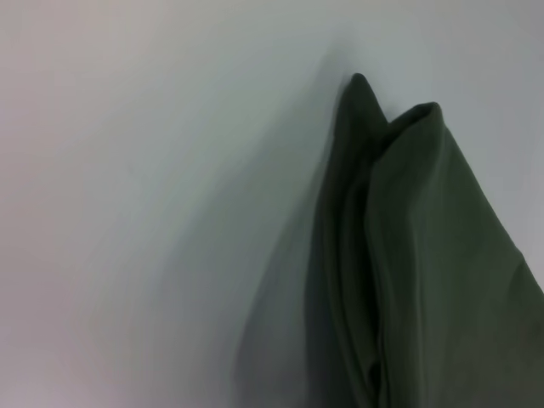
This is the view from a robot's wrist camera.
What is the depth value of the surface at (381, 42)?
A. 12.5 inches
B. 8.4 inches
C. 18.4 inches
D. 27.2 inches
A. 12.5 inches
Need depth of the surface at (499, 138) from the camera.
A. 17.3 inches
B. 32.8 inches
A. 17.3 inches
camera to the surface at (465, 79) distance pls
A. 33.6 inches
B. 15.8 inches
B. 15.8 inches
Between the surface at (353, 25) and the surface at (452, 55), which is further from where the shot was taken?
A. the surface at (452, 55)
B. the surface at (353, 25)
A. the surface at (452, 55)
